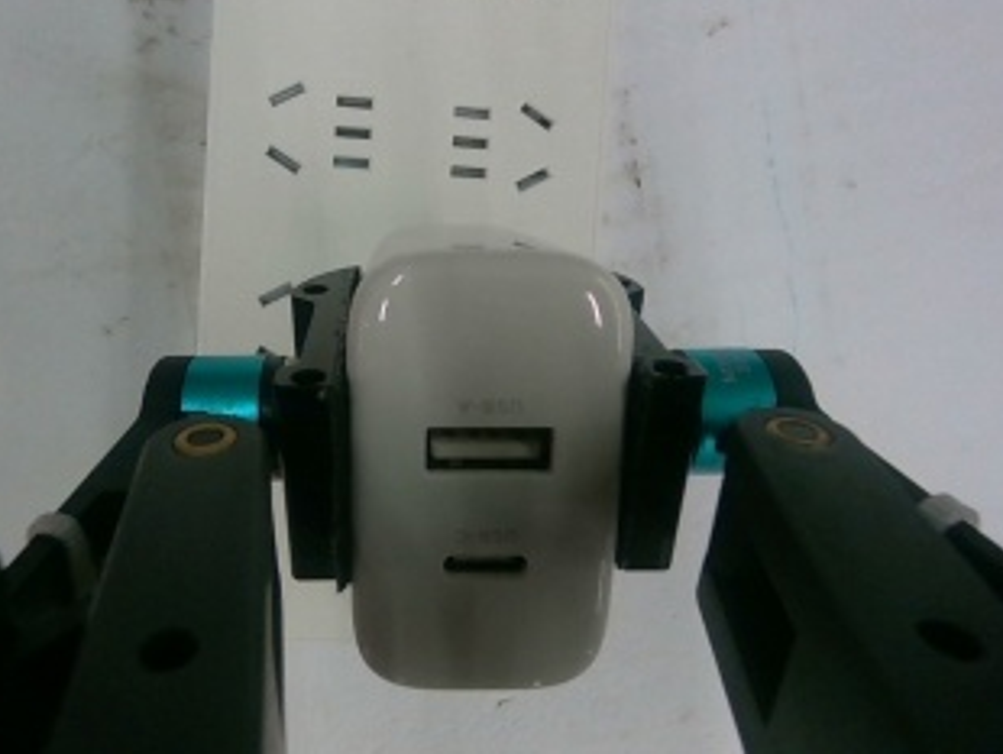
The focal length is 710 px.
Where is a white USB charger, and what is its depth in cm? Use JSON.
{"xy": [483, 477], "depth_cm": 8.4}
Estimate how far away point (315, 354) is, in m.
0.09
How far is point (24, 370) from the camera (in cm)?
17.5
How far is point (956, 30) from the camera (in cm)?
19.1
